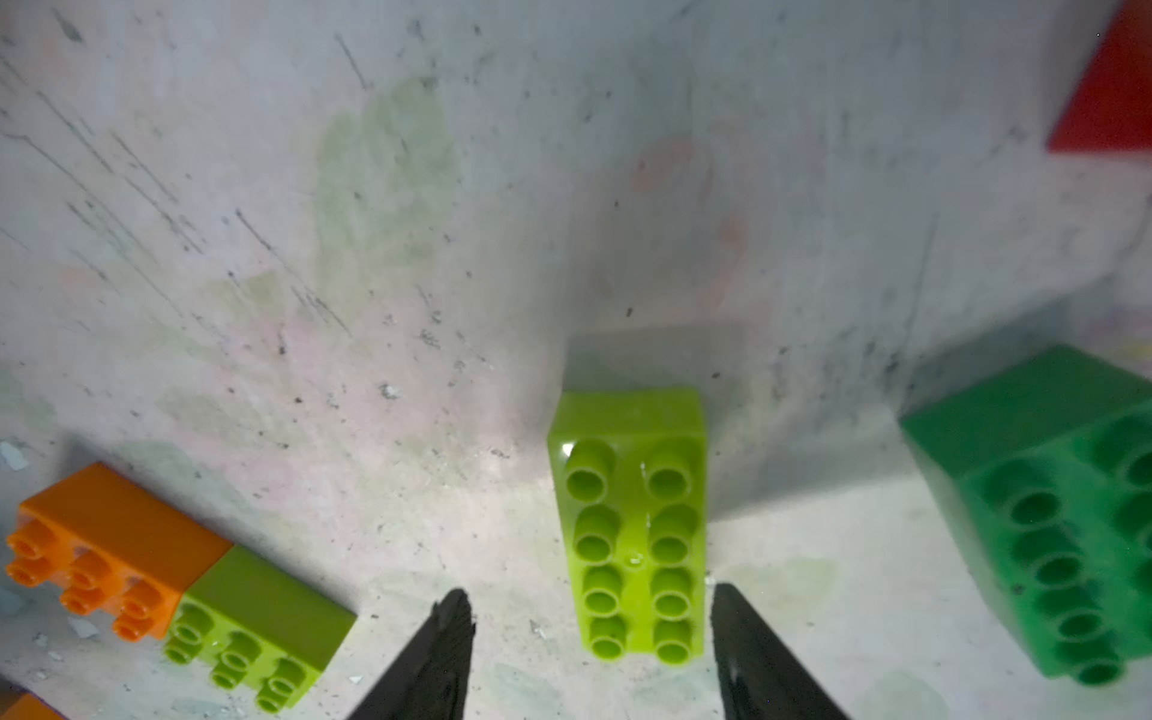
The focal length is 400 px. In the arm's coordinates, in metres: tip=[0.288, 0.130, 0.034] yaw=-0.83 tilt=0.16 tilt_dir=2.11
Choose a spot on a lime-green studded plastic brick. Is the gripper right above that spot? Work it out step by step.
Lime-green studded plastic brick: pixel (626, 441)
Where the gripper would land: (583, 601)
Offset right in the image ≈ 0.008 m
Offset up in the image ≈ 0.040 m
Image right, in the arm's axes = (cos(yaw), sin(yaw)) = (cos(-0.83), sin(-0.83)) = (0.675, -0.738)
Image up, in the arm's axes = (-sin(yaw), cos(yaw)) = (0.738, 0.675)
Move = offset right × image right + offset up × image up = 0.008 × (0.675, -0.738) + 0.040 × (0.738, 0.675) = (0.035, 0.021) m
New position = tip + move = (0.288, 0.130) + (0.035, 0.021) = (0.323, 0.151) m
Distance to move = √(0.035² + 0.021²) = 0.041 m
Lined up (within 0.02 m)? 0.041 ≥ 0.02, so no
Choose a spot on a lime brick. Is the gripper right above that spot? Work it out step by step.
Lime brick: pixel (254, 621)
Where the gripper would land: (583, 601)
Offset right in the image ≈ -0.107 m
Offset up in the image ≈ -0.037 m
Image right, in the arm's axes = (cos(yaw), sin(yaw)) = (cos(-0.83), sin(-0.83)) = (0.675, -0.738)
Image up, in the arm's axes = (-sin(yaw), cos(yaw)) = (0.738, 0.675)
Move = offset right × image right + offset up × image up = -0.107 × (0.675, -0.738) + (-0.037) × (0.738, 0.675) = (-0.100, 0.054) m
New position = tip + move = (0.288, 0.130) + (-0.100, 0.054) = (0.188, 0.184) m
Distance to move = √((-0.100)² + 0.054²) = 0.114 m
Lined up (within 0.02 m)? 0.114 ≥ 0.02, so no
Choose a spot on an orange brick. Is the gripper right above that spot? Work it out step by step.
Orange brick: pixel (129, 556)
Where the gripper would land: (583, 601)
Offset right in the image ≈ -0.140 m
Offset up in the image ≈ -0.014 m, ignoring height (the point only appears above the landing spot because of the viewpoint)
Image right, in the arm's axes = (cos(yaw), sin(yaw)) = (cos(-0.83), sin(-0.83)) = (0.675, -0.738)
Image up, in the arm's axes = (-sin(yaw), cos(yaw)) = (0.738, 0.675)
Move = offset right × image right + offset up × image up = -0.140 × (0.675, -0.738) + (-0.014) × (0.738, 0.675) = (-0.105, 0.094) m
New position = tip + move = (0.288, 0.130) + (-0.105, 0.094) = (0.183, 0.224) m
Distance to move = √((-0.105)² + 0.094²) = 0.141 m
Lined up (within 0.02 m)? 0.141 ≥ 0.02, so no
